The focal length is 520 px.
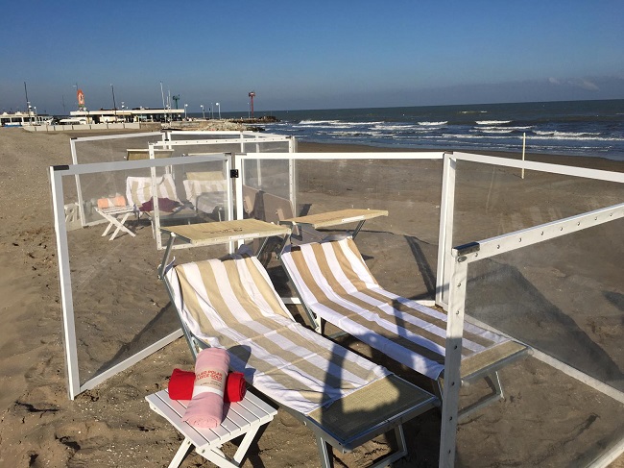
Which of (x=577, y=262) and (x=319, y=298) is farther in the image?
(x=319, y=298)

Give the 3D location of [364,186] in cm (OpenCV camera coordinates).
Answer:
(65, -59, 643)

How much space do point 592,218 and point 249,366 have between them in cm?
210

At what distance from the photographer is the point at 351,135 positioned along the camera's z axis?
39.7 metres

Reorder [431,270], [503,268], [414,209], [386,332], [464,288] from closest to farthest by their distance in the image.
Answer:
1. [464,288]
2. [503,268]
3. [386,332]
4. [431,270]
5. [414,209]

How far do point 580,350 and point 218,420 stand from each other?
1.87 m

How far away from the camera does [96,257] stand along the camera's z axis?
4285 millimetres

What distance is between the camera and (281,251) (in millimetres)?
4668

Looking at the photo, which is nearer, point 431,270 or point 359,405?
point 359,405

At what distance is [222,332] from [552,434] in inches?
87.8

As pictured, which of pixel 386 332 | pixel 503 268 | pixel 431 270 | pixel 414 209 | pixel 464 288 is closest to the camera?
pixel 464 288

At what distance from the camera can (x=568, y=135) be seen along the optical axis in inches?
1193

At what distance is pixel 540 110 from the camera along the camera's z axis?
63062mm

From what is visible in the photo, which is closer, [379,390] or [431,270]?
[379,390]

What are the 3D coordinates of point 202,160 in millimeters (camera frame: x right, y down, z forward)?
(-986, -663, 4637)

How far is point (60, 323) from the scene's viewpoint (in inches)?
187

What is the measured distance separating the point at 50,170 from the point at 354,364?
2.24 meters

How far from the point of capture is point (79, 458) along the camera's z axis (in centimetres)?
295

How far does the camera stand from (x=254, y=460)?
9.61 feet

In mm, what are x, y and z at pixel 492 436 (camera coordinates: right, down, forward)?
(776, 869, 2217)

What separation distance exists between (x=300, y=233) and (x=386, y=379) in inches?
103

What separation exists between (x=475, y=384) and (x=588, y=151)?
23.2m

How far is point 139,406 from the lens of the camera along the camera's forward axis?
3.45 metres
